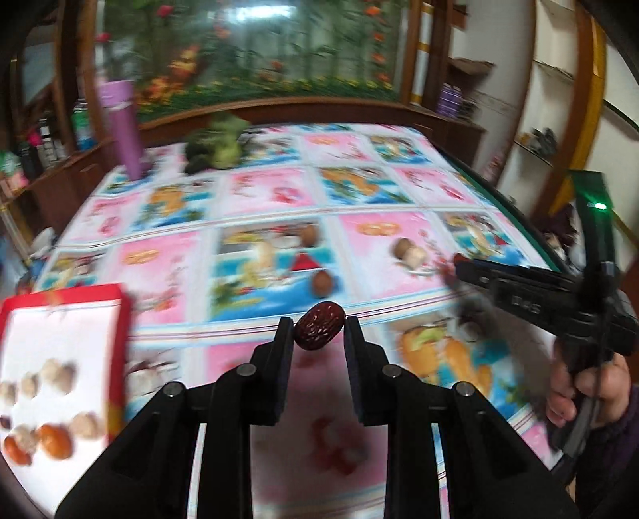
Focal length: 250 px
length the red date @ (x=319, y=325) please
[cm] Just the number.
2.8

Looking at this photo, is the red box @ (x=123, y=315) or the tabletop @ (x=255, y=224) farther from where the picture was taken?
tabletop

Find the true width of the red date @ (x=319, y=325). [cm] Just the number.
1.8

